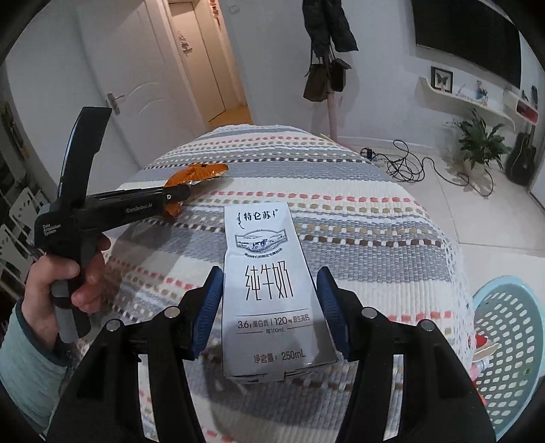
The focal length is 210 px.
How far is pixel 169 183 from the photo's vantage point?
23.3 cm

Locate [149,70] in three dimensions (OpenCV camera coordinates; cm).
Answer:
(-109.9, -135.5, 127.6)

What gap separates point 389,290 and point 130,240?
0.309 metres

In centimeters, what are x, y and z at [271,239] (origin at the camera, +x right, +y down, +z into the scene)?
(0.0, 1.4, 16.8)

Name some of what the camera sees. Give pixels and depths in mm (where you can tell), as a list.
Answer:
- white milk carton [269,290]
- pale blue perforated basket [504,344]
- potted plant [480,140]
- coat stand [327,61]: 922 mm

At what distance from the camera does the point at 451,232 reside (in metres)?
0.878

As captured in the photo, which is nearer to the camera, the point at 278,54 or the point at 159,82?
the point at 278,54

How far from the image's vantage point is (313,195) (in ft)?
0.753

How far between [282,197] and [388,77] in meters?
1.524

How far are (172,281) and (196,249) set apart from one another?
0.142 feet

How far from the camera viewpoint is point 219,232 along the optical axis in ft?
0.722

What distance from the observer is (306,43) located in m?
1.064

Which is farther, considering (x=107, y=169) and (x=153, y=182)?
(x=107, y=169)

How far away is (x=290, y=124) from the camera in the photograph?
5.403 feet

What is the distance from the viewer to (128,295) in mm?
186

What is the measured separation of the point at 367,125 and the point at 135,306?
1.751m

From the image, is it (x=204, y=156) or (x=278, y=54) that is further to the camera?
(x=278, y=54)

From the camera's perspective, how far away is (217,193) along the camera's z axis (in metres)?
0.264
